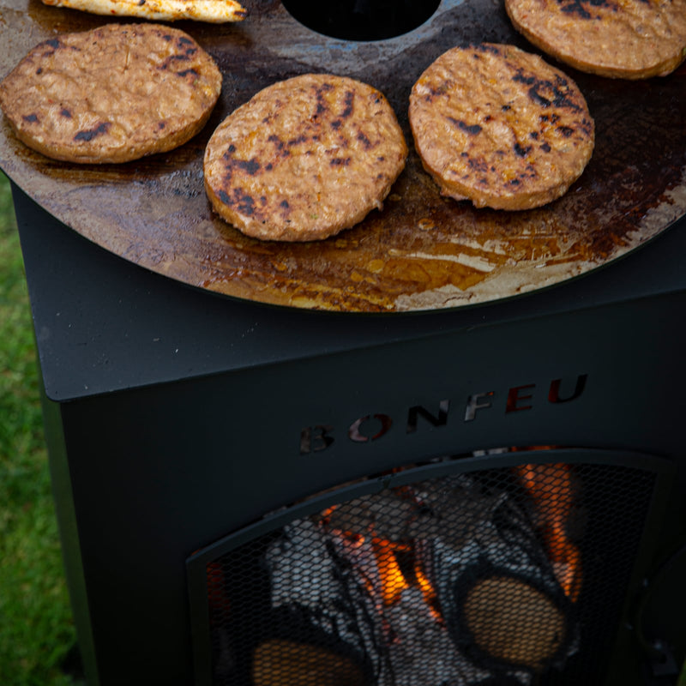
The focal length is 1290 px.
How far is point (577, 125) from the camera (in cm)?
66.8
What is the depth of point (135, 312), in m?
0.669
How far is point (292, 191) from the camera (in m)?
0.644
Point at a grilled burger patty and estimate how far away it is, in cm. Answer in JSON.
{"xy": [303, 158], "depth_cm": 65.7}
